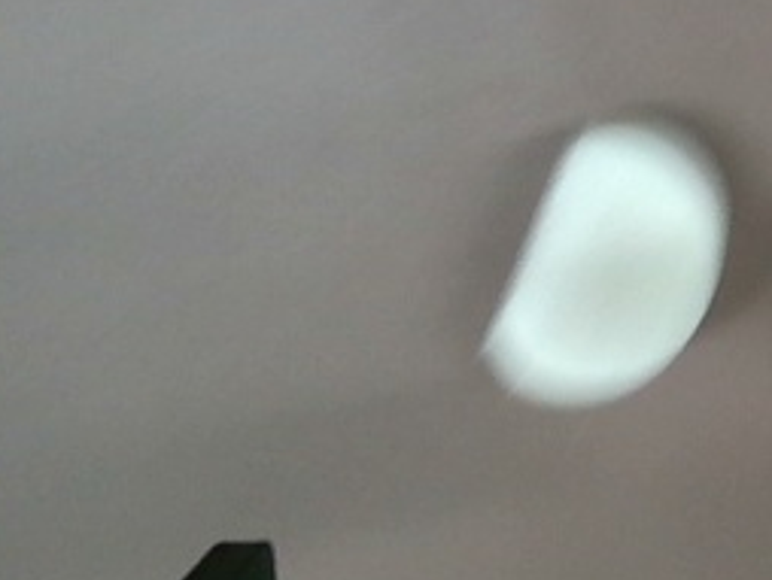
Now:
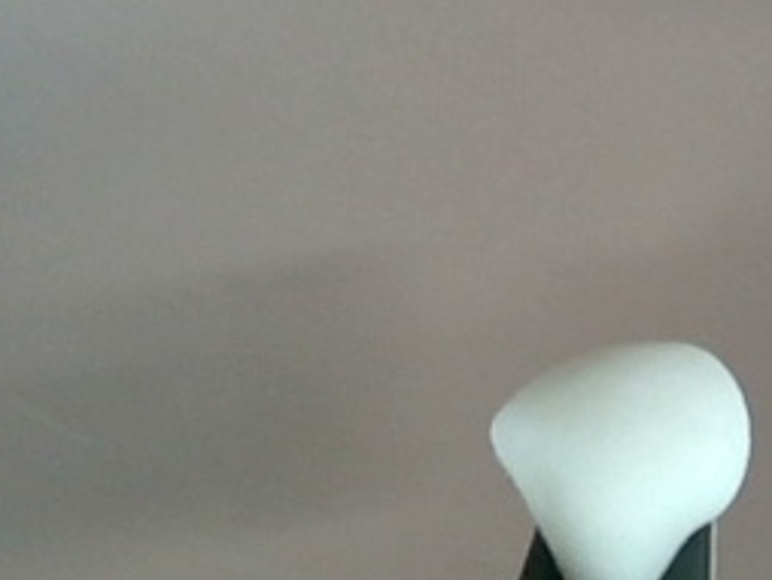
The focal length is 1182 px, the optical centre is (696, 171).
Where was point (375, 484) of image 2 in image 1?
out of view
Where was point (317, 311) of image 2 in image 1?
out of view
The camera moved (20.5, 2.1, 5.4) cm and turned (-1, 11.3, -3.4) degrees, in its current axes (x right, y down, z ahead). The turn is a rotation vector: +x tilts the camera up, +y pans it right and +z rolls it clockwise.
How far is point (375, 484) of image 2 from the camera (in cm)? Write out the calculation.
Same point in image 1: out of view, so can't triangulate
Depth by eye: about 28.4 cm
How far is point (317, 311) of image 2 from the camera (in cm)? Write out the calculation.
Same point in image 1: out of view, so can't triangulate
Depth by eye: about 27.3 cm
